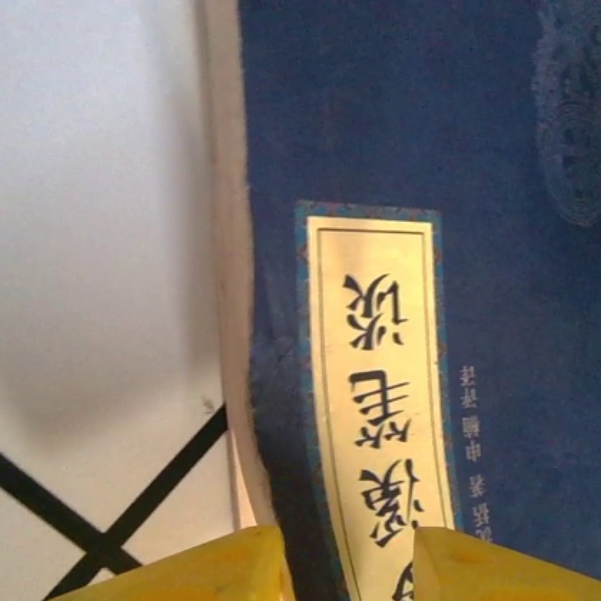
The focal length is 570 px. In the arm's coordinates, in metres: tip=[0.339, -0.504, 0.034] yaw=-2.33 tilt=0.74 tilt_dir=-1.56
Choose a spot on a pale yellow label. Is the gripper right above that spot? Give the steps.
Pale yellow label: pixel (384, 431)
Going straight down, the gripper lands at: (315, 537)
Error right in the image: about 0.015 m
Error up in the image: about 0.018 m
Image right, in the arm's axes = (cos(yaw), sin(yaw)) = (cos(-2.33), sin(-2.33)) = (-0.688, -0.725)
Image up, in the arm's axes = (-sin(yaw), cos(yaw)) = (0.725, -0.688)
Move = error right * image right + error up * image up = 0.015 * (-0.688, -0.725) + 0.018 * (0.725, -0.688) = (0.003, -0.023) m
Target = tip + move = (0.339, -0.504) + (0.003, -0.023) = (0.342, -0.527) m
Distance to move = sqrt(0.003^2 + (-0.023)^2) = 0.023 m
Lined up (within 0.02 m)? 0.023 >= 0.02, so no
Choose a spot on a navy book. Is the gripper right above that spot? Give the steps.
Navy book: pixel (484, 215)
Going straight down, the gripper lands at: (315, 537)
Error right in the image: about 0.042 m
Error up in the image: about 0.063 m
Image right, in the arm's axes = (cos(yaw), sin(yaw)) = (cos(-2.33), sin(-2.33)) = (-0.688, -0.725)
Image up, in the arm's axes = (-sin(yaw), cos(yaw)) = (0.725, -0.688)
Move = error right * image right + error up * image up = 0.042 * (-0.688, -0.725) + 0.063 * (0.725, -0.688) = (0.017, -0.074) m
Target = tip + move = (0.339, -0.504) + (0.017, -0.074) = (0.356, -0.578) m
Distance to move = sqrt(0.017^2 + (-0.074)^2) = 0.076 m
Lined up (within 0.02 m)? 0.076 >= 0.02, so no
